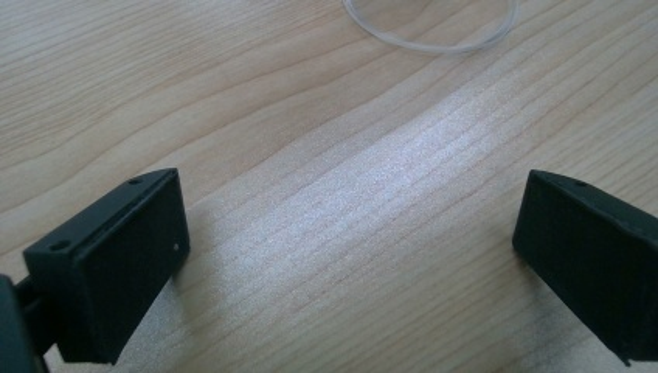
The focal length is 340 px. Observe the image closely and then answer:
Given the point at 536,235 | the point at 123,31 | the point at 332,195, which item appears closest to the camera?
the point at 536,235

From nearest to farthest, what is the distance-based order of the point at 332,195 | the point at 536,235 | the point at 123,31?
the point at 536,235, the point at 332,195, the point at 123,31

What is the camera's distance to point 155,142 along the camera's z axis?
0.11 metres

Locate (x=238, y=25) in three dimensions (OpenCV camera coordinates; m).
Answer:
(-0.034, -0.061, 0.127)

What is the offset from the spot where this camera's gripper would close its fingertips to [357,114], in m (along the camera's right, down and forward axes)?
(-0.001, -0.031, 0.000)

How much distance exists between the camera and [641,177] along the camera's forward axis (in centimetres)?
10.5

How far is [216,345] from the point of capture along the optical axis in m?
0.09

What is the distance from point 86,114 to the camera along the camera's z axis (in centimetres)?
11.2

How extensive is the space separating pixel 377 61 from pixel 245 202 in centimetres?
6.9

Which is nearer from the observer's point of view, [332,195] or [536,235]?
[536,235]

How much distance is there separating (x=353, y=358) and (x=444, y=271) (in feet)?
0.11

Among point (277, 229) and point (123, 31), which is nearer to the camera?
point (277, 229)

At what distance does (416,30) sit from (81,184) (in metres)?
0.13

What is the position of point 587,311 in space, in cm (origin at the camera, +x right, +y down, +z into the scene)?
(5.3, 2.6, 6.8)

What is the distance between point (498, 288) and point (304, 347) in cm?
5.6

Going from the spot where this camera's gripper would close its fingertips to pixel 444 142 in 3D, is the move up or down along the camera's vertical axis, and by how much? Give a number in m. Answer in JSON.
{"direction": "up", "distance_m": 0.021}

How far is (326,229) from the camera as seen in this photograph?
100mm

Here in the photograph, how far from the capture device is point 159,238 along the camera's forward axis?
0.07 metres

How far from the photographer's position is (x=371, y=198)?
103 mm

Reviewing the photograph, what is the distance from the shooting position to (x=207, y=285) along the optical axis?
0.09 m

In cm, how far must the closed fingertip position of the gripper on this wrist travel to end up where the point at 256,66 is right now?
6.1

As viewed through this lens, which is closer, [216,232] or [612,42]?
[216,232]

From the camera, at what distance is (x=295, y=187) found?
10.4 centimetres

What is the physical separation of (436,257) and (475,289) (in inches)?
0.53

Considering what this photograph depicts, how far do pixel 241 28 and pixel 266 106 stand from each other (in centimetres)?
3.8

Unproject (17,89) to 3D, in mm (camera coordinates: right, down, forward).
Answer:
(-106, -33, 114)

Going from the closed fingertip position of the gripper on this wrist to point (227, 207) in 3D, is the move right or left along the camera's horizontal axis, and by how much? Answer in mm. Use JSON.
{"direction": "left", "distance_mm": 41}
